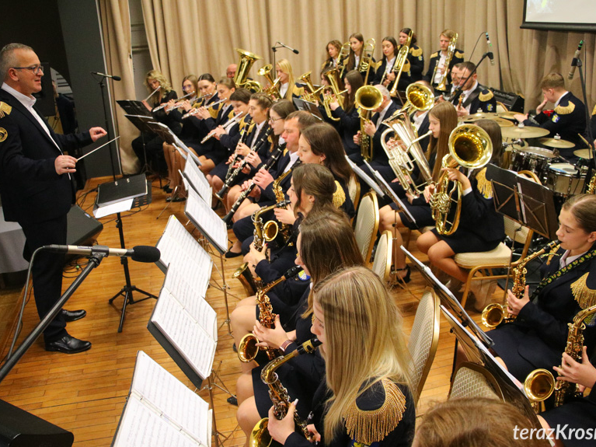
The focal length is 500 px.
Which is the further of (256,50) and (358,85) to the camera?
(256,50)

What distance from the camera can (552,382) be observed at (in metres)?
2.14

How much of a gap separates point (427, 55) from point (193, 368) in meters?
8.73

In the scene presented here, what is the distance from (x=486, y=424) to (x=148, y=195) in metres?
3.36

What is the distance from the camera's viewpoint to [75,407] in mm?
2975

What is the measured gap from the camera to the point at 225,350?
3369 mm

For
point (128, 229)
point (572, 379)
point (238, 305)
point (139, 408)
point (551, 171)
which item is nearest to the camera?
point (139, 408)

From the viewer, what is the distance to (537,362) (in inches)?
89.8

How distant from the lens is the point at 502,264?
3338 millimetres

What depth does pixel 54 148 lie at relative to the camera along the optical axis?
3381 mm

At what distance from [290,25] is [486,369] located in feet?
27.2

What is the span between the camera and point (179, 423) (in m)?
1.68

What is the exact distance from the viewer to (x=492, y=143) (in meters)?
3.47

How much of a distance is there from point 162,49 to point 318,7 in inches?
112

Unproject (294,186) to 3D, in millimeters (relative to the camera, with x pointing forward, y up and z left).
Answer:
(2974, 224, 23)

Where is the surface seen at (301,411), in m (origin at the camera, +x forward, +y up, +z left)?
(2.08, -0.79, -0.01)

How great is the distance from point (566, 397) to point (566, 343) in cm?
24

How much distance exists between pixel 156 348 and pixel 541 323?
2428mm

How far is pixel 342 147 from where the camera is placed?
3614mm

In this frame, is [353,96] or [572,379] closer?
[572,379]

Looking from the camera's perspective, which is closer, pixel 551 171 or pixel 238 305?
pixel 238 305

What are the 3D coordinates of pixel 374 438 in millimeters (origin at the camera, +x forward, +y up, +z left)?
(1478, -643, -230)

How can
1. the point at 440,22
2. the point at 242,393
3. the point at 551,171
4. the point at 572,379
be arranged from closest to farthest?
the point at 572,379 < the point at 242,393 < the point at 551,171 < the point at 440,22
